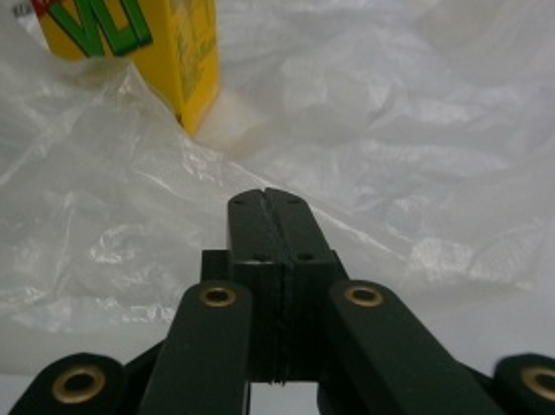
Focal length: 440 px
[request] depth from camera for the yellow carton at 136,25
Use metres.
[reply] I'd say 0.156 meters.
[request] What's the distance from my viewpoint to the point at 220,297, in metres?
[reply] Maybe 0.074 meters.
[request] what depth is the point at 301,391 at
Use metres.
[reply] I'd say 0.131 meters.
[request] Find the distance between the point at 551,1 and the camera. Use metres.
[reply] It's 0.271 meters away.
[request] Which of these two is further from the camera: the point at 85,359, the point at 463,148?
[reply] Probably the point at 463,148.
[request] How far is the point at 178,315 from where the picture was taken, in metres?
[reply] Somewhere near 0.066 meters.
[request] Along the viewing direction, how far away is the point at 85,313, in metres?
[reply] Looks like 0.140 meters.
